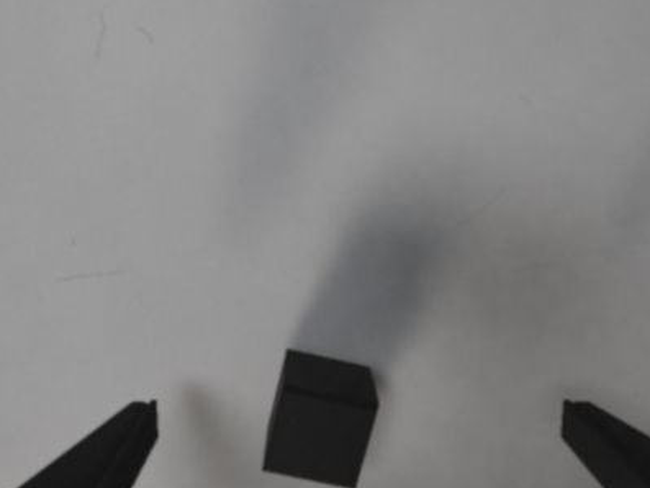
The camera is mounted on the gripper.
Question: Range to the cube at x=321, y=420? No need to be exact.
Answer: 13 cm.

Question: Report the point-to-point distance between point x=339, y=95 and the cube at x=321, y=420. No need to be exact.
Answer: 7 cm.

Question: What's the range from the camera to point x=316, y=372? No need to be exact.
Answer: 13 cm.

